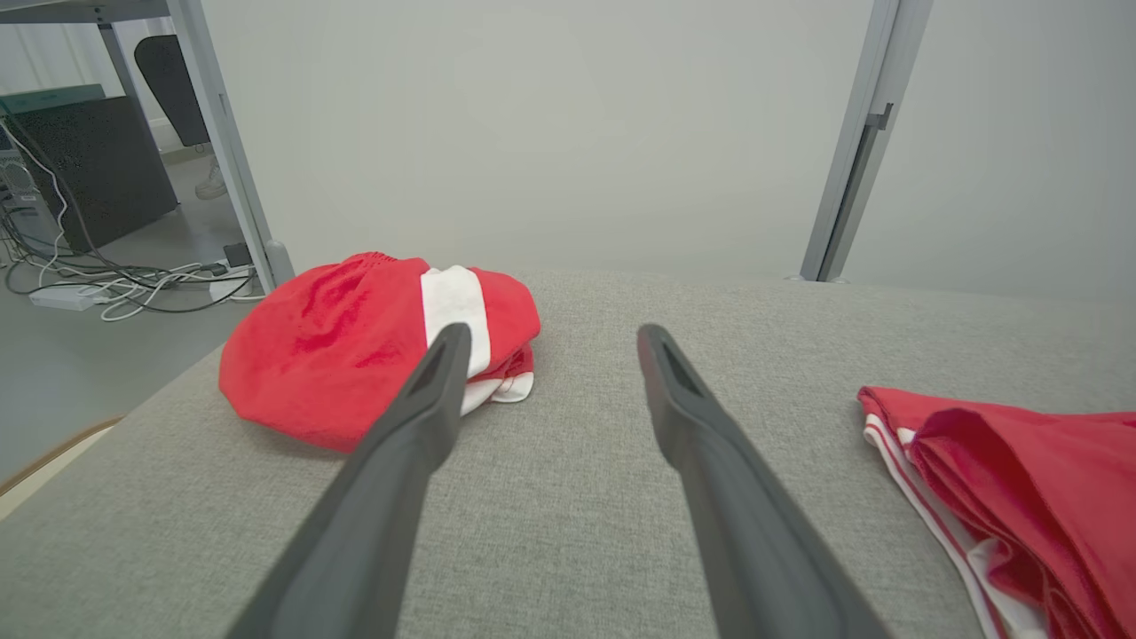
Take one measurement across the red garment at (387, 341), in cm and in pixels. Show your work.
Actual span ≈ 18.2 cm
Edge pixels: (222, 391), (532, 299)
Span in the image = √((532 − 222)² + (391 − 299)²) = 323 px
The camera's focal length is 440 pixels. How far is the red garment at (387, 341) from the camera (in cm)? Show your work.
Distance from the camera = focal length × actual span ÷ span in the image = 440 × 18.2 ÷ 323 = 24.8 cm
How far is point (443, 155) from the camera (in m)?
0.699
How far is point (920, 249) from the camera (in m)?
0.655
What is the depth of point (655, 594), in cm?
17.1
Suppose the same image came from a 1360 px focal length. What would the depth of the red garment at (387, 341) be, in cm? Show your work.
Distance from the camera = focal length × actual span ÷ span in the image = 1360 × 18.2 ÷ 323 = 76.6 cm
